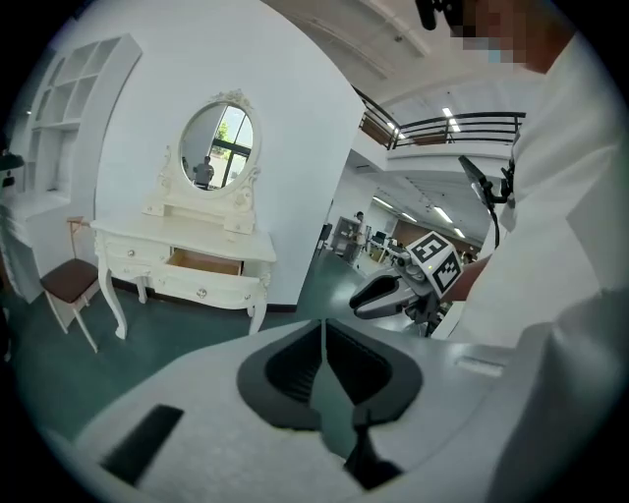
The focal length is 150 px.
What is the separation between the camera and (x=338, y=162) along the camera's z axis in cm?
106.8

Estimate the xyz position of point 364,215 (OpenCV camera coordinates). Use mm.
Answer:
(1354, -1010, 4106)

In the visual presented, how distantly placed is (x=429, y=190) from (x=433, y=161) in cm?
123.9

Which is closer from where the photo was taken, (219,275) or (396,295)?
(396,295)

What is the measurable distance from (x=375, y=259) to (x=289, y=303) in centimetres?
433.1

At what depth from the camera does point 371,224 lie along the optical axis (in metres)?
5.021

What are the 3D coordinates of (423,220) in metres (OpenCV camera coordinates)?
(3.759, -1.070, 4.568)

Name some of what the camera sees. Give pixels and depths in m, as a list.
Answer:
- open drawer [203,260]: 0.659 m

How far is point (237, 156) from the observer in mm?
797

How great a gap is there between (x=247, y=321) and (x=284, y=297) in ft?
1.338

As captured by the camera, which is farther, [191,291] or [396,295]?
[191,291]

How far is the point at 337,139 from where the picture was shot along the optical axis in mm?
982

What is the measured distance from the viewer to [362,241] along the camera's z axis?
13.189 feet

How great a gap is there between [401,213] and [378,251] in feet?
5.062

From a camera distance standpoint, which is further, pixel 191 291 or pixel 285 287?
pixel 285 287

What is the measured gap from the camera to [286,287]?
132.9 centimetres

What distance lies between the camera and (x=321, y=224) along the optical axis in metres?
1.222

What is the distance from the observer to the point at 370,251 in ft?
16.789
